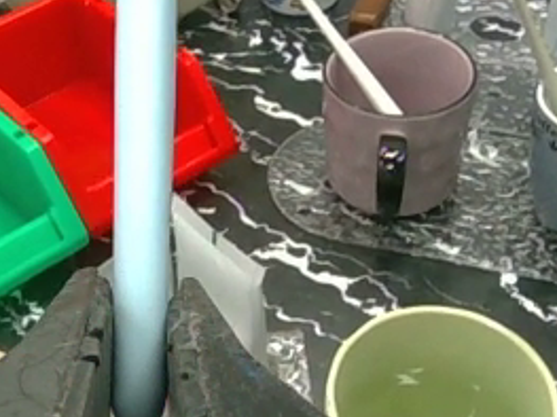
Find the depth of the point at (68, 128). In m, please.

0.657

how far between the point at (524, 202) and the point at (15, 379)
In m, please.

0.535

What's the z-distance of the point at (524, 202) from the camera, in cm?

59.7

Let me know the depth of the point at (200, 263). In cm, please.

31.9

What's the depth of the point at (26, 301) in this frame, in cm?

54.4

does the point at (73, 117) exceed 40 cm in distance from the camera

Yes

